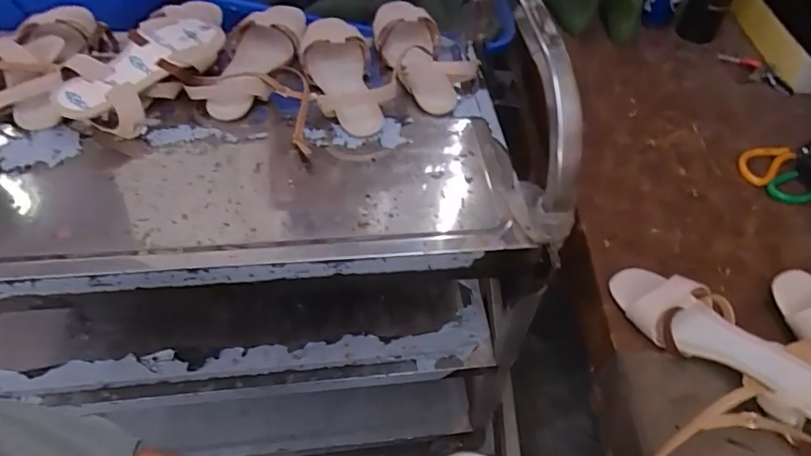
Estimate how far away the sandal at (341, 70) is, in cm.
68.4
